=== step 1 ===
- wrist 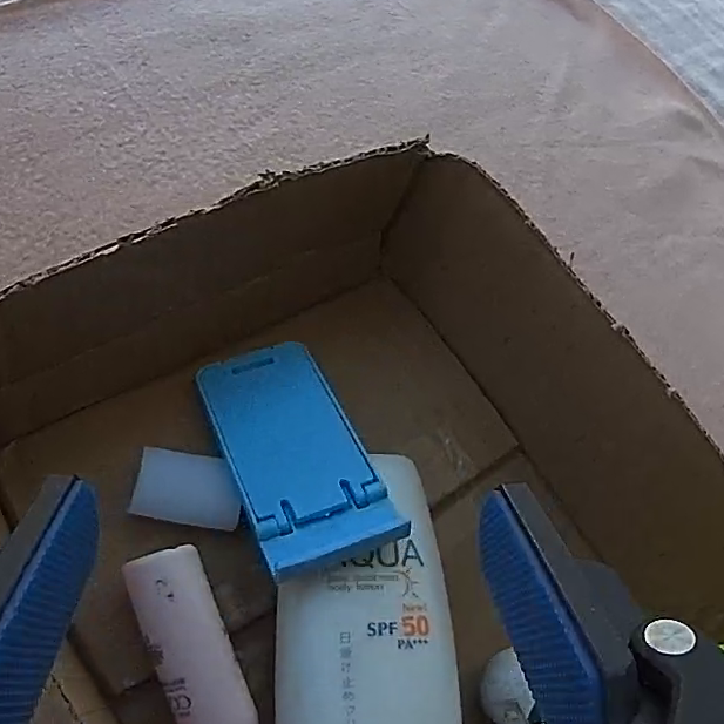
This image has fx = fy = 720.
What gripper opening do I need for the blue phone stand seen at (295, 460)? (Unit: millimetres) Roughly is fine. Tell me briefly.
It measures about 37 mm.
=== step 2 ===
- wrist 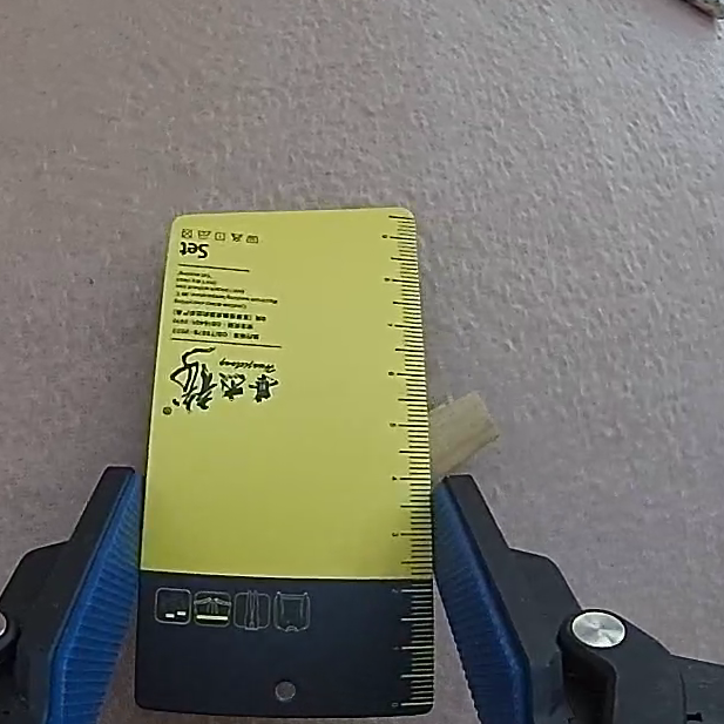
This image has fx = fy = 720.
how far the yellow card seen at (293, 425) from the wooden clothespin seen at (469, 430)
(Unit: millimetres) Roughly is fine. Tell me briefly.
That's roughly 43 mm.
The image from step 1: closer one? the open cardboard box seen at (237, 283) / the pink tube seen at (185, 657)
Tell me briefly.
Closer: the pink tube
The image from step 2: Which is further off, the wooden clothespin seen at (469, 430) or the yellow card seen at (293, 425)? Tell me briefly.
I'd go with the wooden clothespin.
